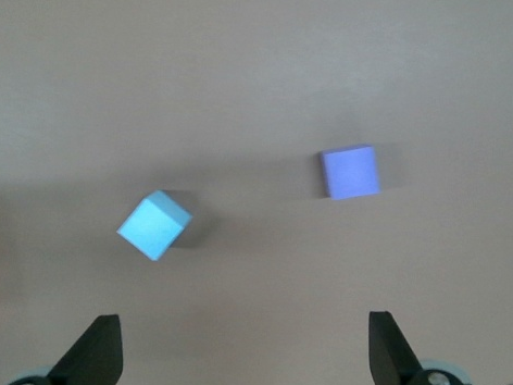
The light-blue cube @ [158, 220] measures 62 mm across.
From the viewpoint of this photo, the light-blue cube @ [158, 220] is 536 mm away.
